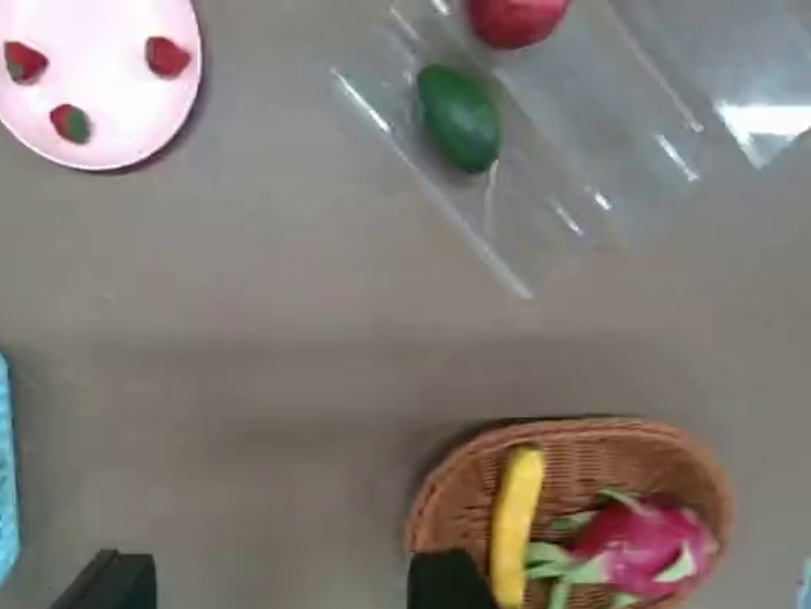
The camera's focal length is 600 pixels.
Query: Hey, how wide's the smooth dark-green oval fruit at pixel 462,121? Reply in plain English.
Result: The smooth dark-green oval fruit at pixel 462,121 has a width of 55 mm.
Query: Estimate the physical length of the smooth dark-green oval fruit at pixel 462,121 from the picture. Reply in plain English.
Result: Tip to tip, the smooth dark-green oval fruit at pixel 462,121 measures about 96 mm.
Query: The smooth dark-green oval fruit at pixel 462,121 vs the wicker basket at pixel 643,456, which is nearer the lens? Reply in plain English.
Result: Of the smooth dark-green oval fruit at pixel 462,121 and the wicker basket at pixel 643,456, the camera is closer to the smooth dark-green oval fruit.
